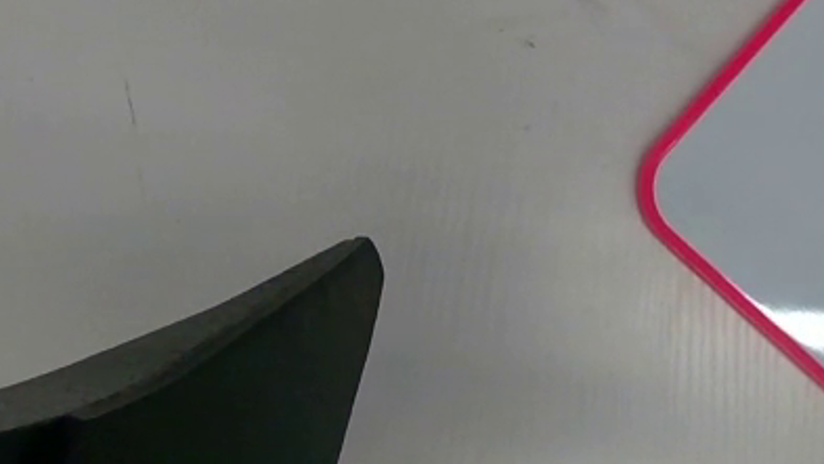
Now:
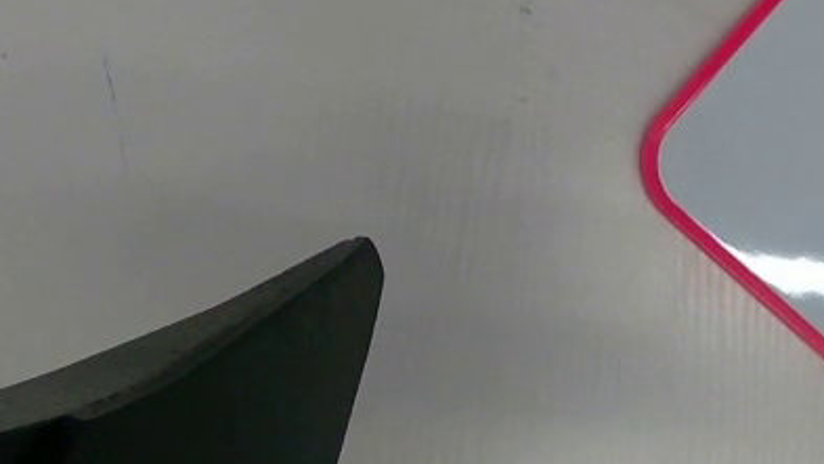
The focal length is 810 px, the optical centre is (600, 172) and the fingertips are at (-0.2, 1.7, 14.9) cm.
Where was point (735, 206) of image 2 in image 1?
[727, 228]
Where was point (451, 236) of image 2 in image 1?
[453, 260]
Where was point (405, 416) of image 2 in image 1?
[404, 437]
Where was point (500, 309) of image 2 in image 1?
[499, 331]
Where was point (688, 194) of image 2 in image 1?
[683, 219]
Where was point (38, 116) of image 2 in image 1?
[56, 144]
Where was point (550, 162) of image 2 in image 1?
[550, 189]
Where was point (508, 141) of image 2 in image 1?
[510, 169]
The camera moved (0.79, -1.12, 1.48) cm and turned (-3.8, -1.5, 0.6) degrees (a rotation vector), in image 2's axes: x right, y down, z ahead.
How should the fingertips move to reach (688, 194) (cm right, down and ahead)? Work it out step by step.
Match in image 1: (683, 219)
Lens distortion: small
Corrected for the turn = (683, 219) rotated by (3.8, 1.5, -0.6) degrees = (705, 164)
Parallax in y = 164 - 194 = -30 px
Pixels from centre = 164 - 172 = -8 px
Depth = (focal length × move down - pixels from centre × move ahead) / parallax = (810 × (-1.12) - (-8) × 1.48) / (-30) = (-907.2 - (-11.84)) / (-30) = -895.36 / (-30) = 29.8 cm
Right of the camera = (x - centre x) × depth / focal length = (688 - 600) × 29.8 / 810 = 3.2 cm
Down from the camera = (y - centre y) × depth / focal length = (194 - 172) × 29.8 / 810 = 0.8 cm
Offset = (right, down, depth) - fingertips = (3.2, 0.8, 29.8) - (-0.2, 1.7, 14.9) = (3.4, -0.9, 14.9) cm
Between the fingers? no
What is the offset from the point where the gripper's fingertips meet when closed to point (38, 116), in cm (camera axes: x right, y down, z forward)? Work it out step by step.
Match in image 1: (56, 144)
Lens distortion: small
Corrected for the turn = (56, 144) rotated by (3.8, 1.5, -0.6) degrees = (84, 96)
Parallax in x = 84 - 38 = 46 px
Pixels from centre = 84 - 600 = -516 px
Depth = (focal length × move right - pixels from centre × move ahead) / parallax = (810 × 0.79 - (-516) × 1.48) / 46 = (639.9 - (-763.68)) / 46 = 1403.58 / 46 = 30.5 cm
Right of the camera = (x - centre x) × depth / focal length = (38 - 600) × 30.5 / 810 = -21.2 cm
Down from the camera = (y - centre y) × depth / focal length = (116 - 172) × 30.5 / 810 = -2.1 cm
Offset = (right, down, depth) - fingertips = (-21.2, -2.1, 30.5) - (-0.2, 1.7, 14.9) = (-21.0, -3.8, 15.6) cm
Between the fingers? no
